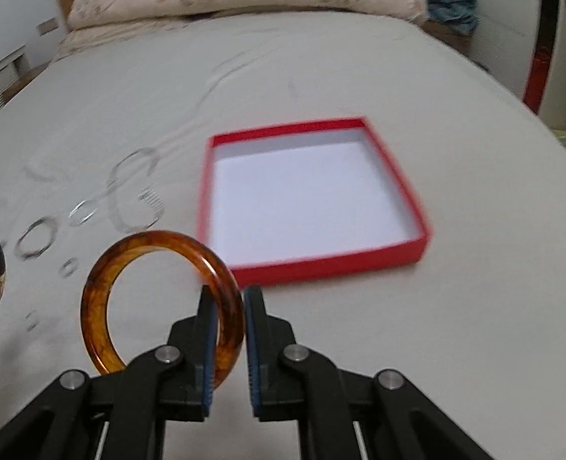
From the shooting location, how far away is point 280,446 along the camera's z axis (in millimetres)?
186

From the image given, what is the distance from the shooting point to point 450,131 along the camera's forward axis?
43.6 centimetres

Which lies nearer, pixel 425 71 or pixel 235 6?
pixel 425 71

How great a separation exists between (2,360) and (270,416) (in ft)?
1.102

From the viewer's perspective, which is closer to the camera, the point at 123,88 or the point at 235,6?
the point at 123,88

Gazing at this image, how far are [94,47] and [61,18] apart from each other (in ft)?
2.299

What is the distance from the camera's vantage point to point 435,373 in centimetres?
21.3

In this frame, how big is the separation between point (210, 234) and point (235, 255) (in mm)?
39

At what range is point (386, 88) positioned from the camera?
536mm

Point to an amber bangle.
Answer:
[159,302]

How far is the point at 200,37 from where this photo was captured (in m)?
0.882

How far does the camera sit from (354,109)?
1.570ft

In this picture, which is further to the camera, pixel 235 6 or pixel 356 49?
pixel 235 6

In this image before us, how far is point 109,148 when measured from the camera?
1.469 feet

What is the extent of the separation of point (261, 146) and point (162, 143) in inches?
6.57

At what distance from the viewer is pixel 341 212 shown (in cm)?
32.6

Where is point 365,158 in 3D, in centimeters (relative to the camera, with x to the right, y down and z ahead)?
(10.8, -9.0, 38.2)

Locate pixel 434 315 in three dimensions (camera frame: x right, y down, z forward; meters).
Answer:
(0.138, 0.076, 0.248)
